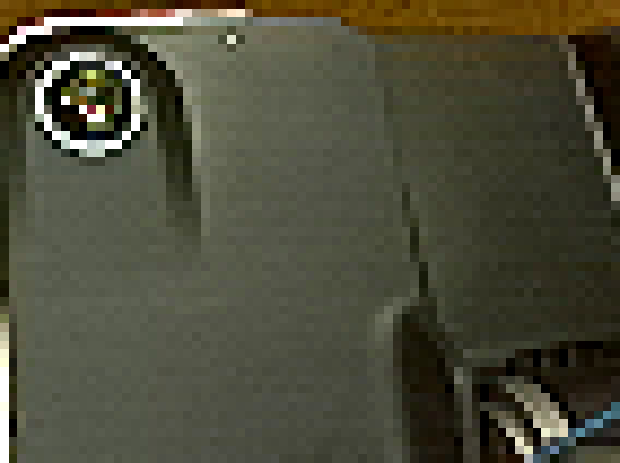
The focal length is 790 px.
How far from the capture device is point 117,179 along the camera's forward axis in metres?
0.455

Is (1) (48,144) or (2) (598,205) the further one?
(2) (598,205)

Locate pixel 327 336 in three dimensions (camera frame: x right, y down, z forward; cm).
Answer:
(1.1, 5.9, 45.4)

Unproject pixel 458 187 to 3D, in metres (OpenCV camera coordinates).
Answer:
(0.102, -0.030, 0.536)

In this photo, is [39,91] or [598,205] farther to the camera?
[598,205]

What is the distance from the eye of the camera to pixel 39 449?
0.419 meters

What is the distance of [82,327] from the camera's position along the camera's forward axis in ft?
1.430

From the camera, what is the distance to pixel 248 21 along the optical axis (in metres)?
0.494

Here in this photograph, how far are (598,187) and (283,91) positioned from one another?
9.65 inches

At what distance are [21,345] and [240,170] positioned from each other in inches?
5.65

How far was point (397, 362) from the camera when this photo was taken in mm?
451

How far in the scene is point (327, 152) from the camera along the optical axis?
0.485 meters

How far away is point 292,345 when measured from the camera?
450 millimetres

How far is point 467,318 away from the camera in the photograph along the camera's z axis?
50.1 cm

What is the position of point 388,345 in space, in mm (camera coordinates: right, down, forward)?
(46, 65, 456)

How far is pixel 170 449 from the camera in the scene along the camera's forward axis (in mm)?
429

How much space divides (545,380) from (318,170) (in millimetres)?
181

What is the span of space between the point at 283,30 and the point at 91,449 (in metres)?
0.261

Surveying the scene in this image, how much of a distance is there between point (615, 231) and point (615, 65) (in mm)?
126

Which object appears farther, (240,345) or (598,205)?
(598,205)

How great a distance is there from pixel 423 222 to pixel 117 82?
0.201 metres
